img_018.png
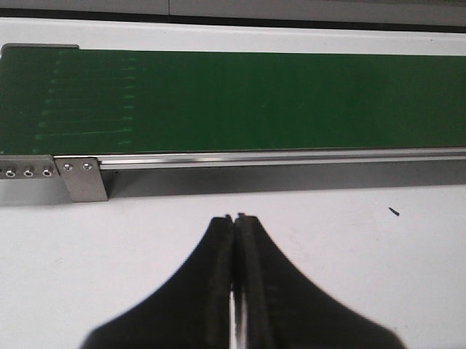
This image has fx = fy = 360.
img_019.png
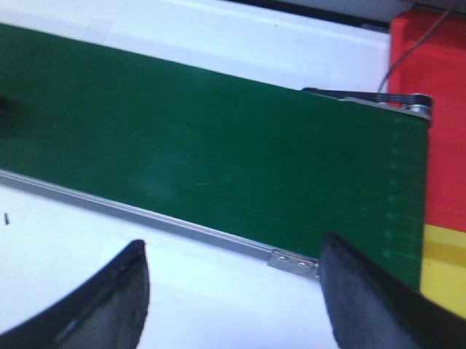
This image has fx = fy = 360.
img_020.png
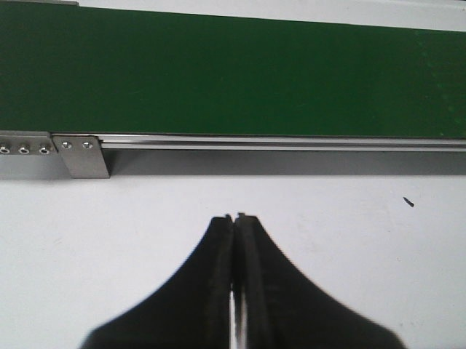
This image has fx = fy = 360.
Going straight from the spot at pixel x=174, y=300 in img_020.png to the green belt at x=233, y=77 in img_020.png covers 0.28 meters.
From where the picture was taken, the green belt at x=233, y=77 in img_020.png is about 0.33 meters away.
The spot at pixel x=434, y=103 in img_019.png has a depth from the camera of 0.41 meters.
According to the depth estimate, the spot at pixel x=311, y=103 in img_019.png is 0.33 meters from the camera.
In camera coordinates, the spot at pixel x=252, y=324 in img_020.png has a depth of 0.07 meters.
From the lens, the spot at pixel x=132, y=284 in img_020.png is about 0.29 meters away.
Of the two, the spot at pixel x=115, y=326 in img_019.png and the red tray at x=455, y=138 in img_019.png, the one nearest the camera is the spot at pixel x=115, y=326 in img_019.png.
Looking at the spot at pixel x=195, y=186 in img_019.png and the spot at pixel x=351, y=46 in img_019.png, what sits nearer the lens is the spot at pixel x=195, y=186 in img_019.png.
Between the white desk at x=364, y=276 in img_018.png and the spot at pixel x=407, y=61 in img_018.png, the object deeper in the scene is the spot at pixel x=407, y=61 in img_018.png.
